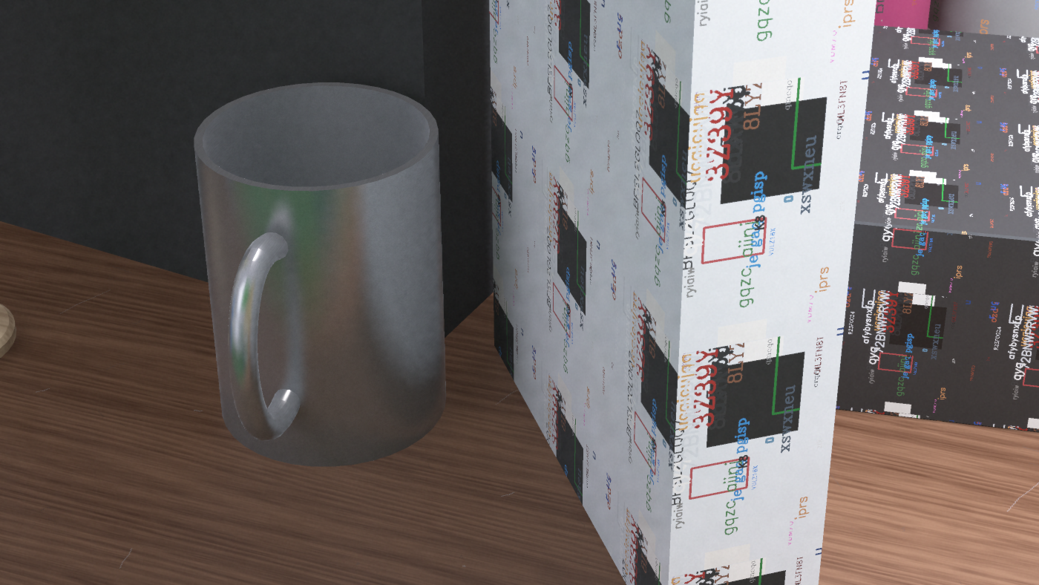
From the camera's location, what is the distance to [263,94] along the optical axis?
694 mm

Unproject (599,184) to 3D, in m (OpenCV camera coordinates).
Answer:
(0.025, -0.034, 0.589)

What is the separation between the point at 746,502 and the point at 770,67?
0.476 ft

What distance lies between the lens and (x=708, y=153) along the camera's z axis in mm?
510

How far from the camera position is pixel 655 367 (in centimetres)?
56.4

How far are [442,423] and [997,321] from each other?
20.7 centimetres

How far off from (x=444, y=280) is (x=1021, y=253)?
0.222 m

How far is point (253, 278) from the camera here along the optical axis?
0.621 m

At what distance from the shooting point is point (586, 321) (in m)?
0.626

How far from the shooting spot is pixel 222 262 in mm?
661

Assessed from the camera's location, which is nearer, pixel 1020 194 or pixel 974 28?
pixel 1020 194

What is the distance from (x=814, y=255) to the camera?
539 mm

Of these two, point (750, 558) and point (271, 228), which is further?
point (271, 228)

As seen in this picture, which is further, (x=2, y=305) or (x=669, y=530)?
(x=2, y=305)

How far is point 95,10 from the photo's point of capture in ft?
2.488

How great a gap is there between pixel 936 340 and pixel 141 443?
29.5 centimetres

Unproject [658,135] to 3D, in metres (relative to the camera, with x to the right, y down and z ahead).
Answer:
(0.039, -0.044, 0.529)
